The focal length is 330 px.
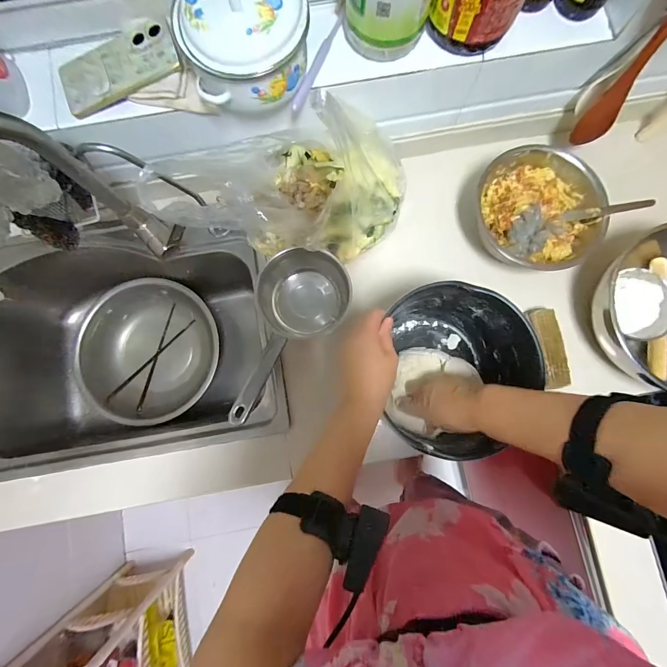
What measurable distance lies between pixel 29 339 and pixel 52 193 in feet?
1.635

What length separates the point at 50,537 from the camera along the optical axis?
1104 mm

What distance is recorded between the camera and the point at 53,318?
738mm

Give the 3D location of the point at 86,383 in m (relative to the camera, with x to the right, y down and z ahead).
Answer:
(-0.528, 0.106, 0.702)

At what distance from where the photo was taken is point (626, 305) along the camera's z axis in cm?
57.9

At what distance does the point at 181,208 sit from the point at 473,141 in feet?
2.101

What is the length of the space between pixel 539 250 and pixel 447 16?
0.362m

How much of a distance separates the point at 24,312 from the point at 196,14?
66.5 centimetres

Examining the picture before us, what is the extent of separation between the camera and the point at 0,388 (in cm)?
63.8

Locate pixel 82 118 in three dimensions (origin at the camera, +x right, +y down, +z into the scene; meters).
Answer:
(-0.353, -0.302, 0.461)

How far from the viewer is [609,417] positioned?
0.884 ft

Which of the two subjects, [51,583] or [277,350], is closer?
[277,350]

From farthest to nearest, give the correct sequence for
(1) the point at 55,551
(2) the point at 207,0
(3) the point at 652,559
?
(1) the point at 55,551, (3) the point at 652,559, (2) the point at 207,0

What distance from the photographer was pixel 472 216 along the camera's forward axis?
58.0 cm

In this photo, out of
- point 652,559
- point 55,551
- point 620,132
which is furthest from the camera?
point 55,551

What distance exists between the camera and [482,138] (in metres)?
0.706

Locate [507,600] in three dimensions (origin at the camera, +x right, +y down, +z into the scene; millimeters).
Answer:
(173, 265, 326)

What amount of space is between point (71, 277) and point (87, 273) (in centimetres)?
3.2

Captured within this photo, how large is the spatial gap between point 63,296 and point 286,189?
1.958 ft

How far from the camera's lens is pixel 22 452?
65.5 cm

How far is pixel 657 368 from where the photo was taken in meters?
0.563

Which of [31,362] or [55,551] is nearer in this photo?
[31,362]

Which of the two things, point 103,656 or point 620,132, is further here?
point 103,656
